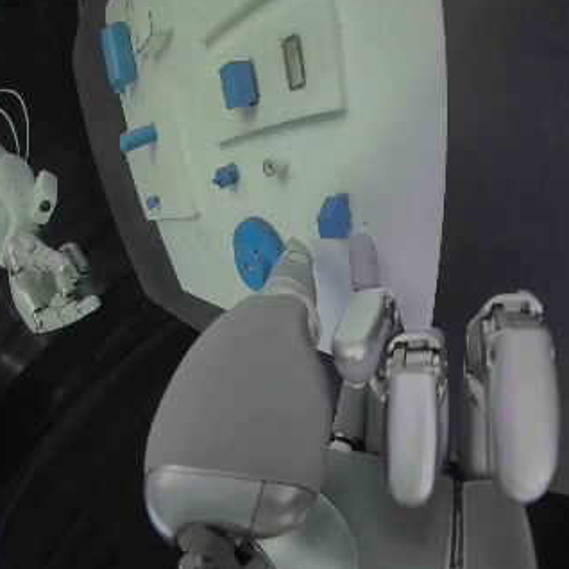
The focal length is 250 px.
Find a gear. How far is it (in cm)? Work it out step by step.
Location: (256, 254)
Edge pixels: (239, 274), (268, 224)
Apparent size = √((268 - 239)² + (274 - 224)²) = 58 px
Real size ≈ 4.7 cm
Distance = focal length × real size / apparent size = 250 × 4.7 / 58 = 20.3 cm
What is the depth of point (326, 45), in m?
0.10
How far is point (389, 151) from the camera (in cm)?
12.1
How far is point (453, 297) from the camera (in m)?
0.15
